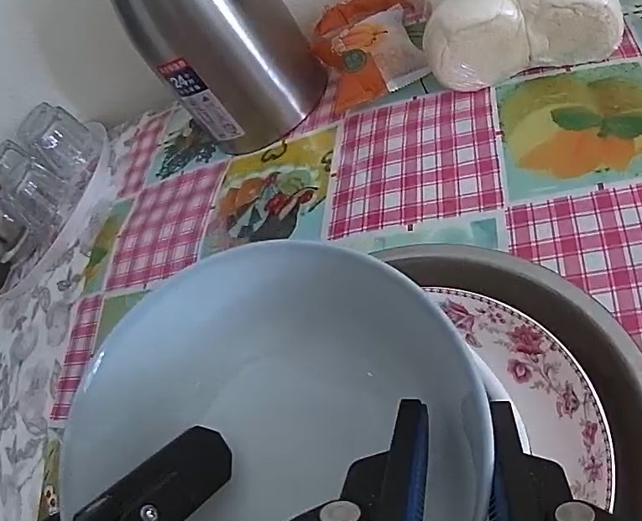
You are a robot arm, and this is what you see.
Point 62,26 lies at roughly 56.0 centimeters from the camera.
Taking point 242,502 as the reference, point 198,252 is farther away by 28.0 centimeters.
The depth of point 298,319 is 15.1 centimeters.
